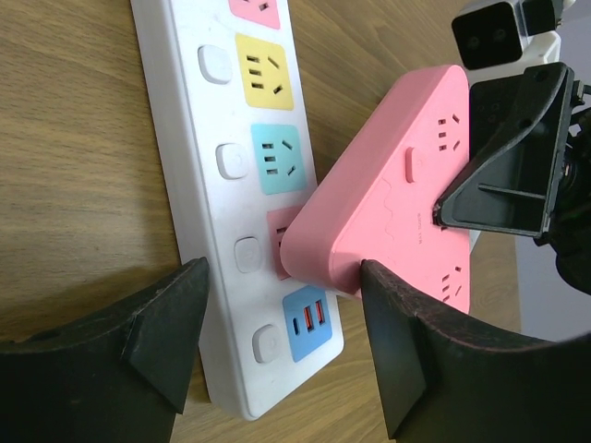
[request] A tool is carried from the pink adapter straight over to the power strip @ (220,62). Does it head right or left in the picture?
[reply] left
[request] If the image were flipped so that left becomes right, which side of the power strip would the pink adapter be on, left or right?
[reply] left
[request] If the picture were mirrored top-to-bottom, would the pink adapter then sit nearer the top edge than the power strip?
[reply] yes
